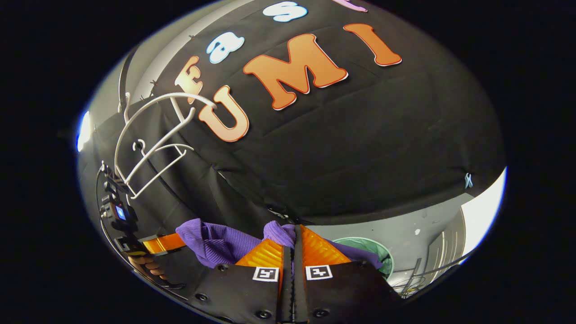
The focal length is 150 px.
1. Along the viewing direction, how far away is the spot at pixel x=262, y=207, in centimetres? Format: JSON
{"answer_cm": 100.0}
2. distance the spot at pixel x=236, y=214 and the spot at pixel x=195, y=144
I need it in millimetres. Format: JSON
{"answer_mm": 635}
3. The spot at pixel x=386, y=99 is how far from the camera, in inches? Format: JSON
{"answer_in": 16.7}
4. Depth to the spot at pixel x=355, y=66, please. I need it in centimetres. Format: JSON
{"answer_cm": 39.3}
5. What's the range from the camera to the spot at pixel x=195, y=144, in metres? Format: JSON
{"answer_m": 0.813}
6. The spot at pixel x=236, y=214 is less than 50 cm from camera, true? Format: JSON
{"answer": false}
